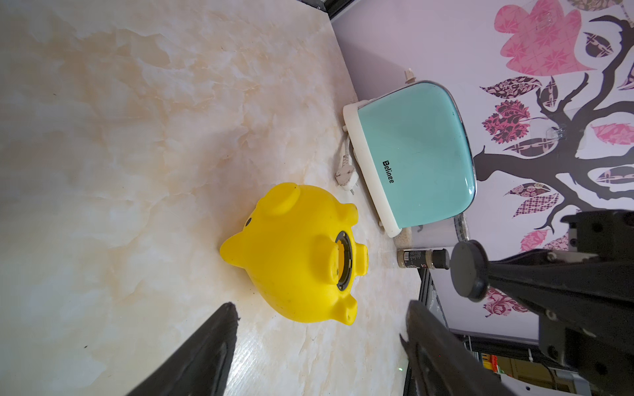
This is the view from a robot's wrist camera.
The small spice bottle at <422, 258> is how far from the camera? around 50.9 cm
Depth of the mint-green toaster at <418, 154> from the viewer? around 40.7 cm
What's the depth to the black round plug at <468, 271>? around 15.0 cm
